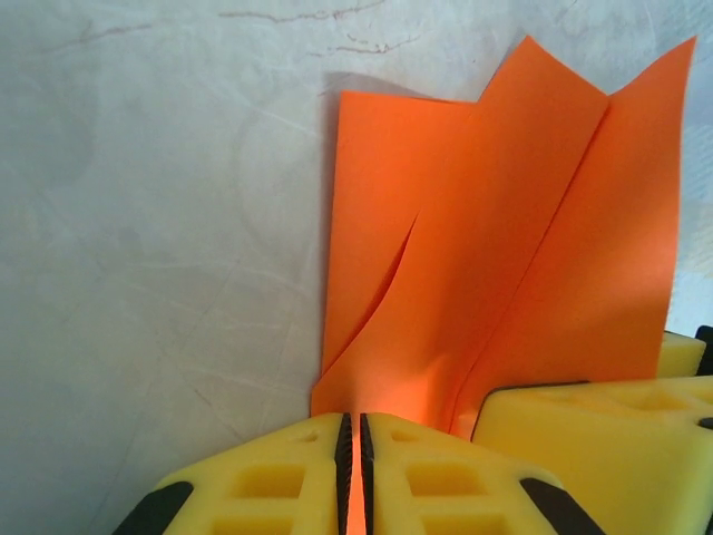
### Along the viewing direction, how far away is the spot at pixel (692,148)?
7.7 inches

### Need depth of the spot at pixel (491,252) from the camera.
4.1 inches

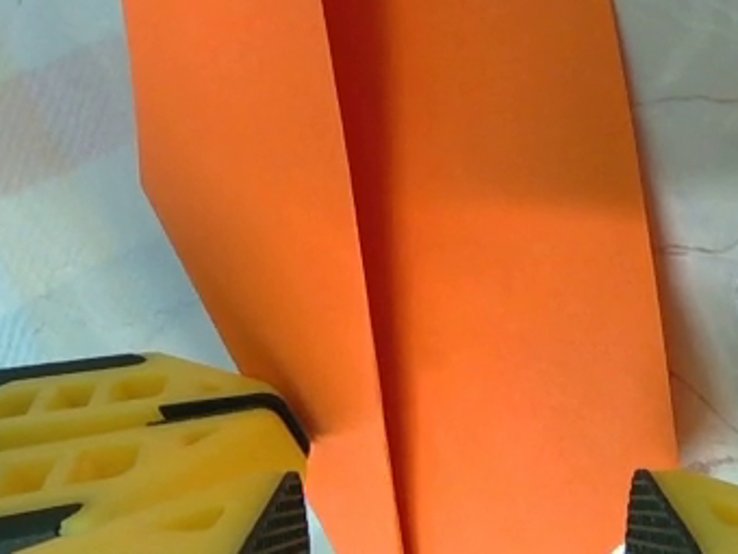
### Along the viewing direction, how far away is the spot at pixel (689,337)?
3.7 inches

### Need depth of the spot at pixel (222,51) from the camera.
4.5 inches

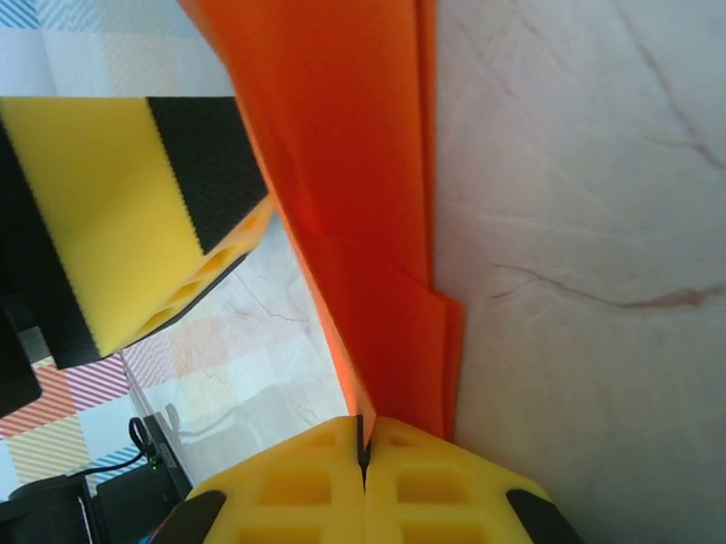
### Along the viewing direction, how far away is the spot at pixel (177,48)?
6.1 inches

### Need depth of the spot at pixel (128,515) from the camera.
15.5 inches

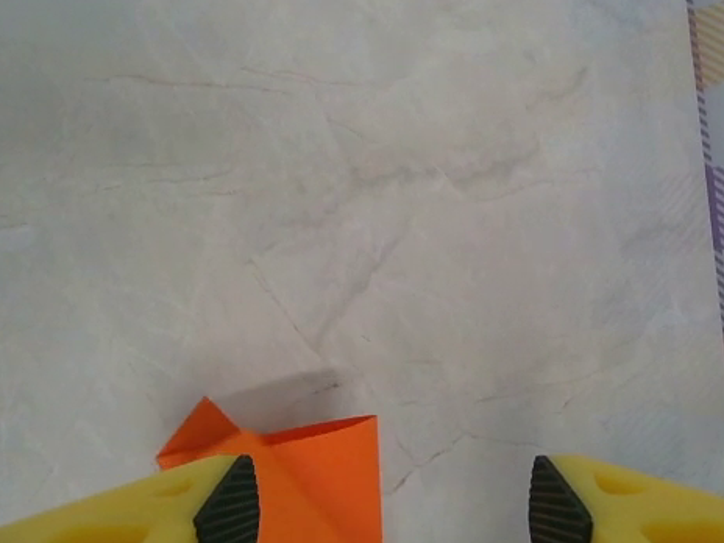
### Along the viewing direction, how far away is the spot at pixel (624,58)?
17.9 inches

### Need depth of the spot at pixel (46,241) from the camera.
6.6 inches

